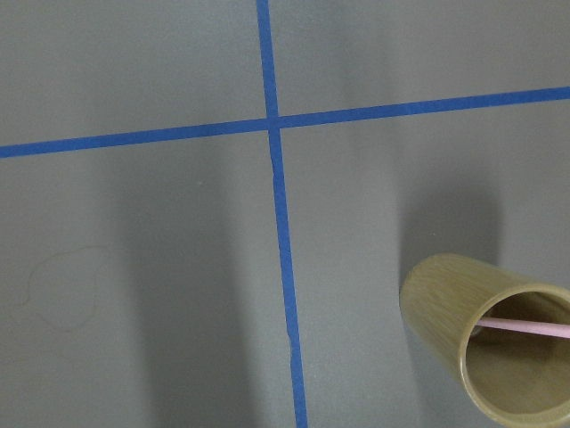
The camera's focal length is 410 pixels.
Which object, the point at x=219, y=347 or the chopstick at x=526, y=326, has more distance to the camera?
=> The point at x=219, y=347
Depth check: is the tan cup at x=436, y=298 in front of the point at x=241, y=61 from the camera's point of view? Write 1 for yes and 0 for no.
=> 1
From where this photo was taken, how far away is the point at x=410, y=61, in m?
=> 0.345 meters
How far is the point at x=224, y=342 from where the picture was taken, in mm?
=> 360 millimeters
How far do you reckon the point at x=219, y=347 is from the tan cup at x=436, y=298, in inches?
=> 7.5 inches
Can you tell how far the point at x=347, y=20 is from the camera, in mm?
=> 344 millimeters
